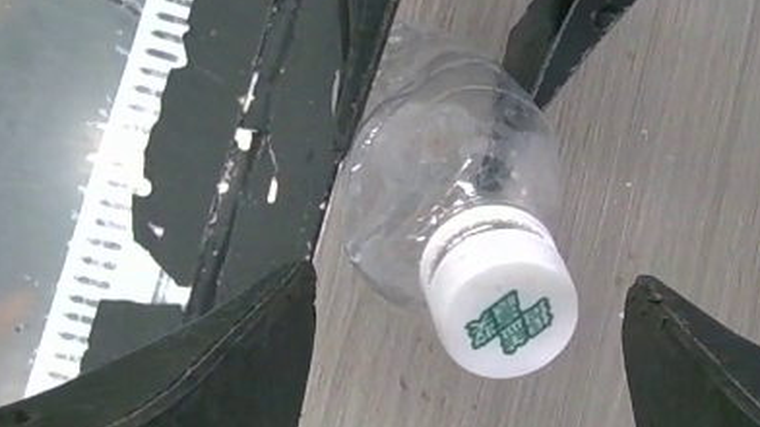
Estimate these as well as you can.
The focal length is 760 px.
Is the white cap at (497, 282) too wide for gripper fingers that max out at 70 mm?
No
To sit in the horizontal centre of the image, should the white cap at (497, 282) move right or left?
Left
